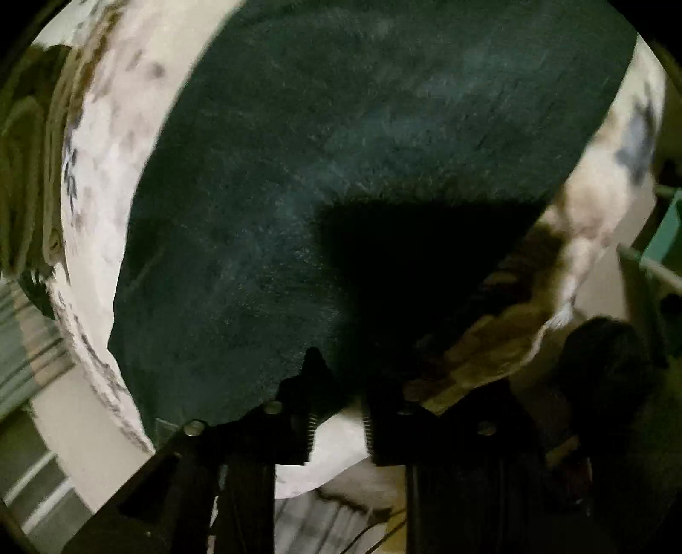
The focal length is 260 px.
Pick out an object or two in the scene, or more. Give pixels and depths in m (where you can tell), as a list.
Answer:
- jeans [341, 128]: 0.094 m
- blanket [106, 170]

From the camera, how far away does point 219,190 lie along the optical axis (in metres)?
0.118

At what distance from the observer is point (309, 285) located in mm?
119

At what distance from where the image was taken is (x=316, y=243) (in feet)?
0.365

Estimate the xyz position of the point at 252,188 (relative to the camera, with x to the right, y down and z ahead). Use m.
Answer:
(-0.040, -0.046, 0.111)

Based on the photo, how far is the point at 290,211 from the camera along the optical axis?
0.109 m

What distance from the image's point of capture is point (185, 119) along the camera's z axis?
0.110 metres

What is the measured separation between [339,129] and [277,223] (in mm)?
50

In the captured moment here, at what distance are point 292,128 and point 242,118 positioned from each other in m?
0.029

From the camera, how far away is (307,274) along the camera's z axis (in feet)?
0.385

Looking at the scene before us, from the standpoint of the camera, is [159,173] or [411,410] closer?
[411,410]

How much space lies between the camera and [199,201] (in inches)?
4.89

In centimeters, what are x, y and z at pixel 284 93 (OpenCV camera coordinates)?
(-2.4, -8.8, 9.3)

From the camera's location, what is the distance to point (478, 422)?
63mm

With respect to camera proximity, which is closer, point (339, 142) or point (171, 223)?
point (339, 142)

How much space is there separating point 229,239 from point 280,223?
3.2cm

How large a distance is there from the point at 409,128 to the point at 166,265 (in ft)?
0.534
